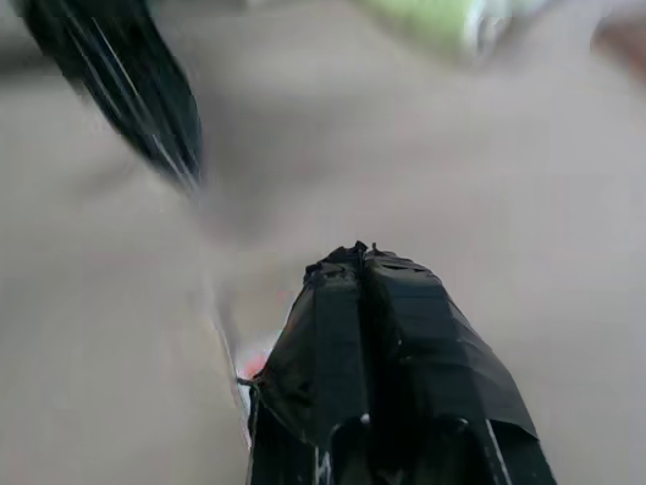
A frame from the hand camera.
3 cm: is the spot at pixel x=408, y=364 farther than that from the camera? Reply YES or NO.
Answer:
YES.
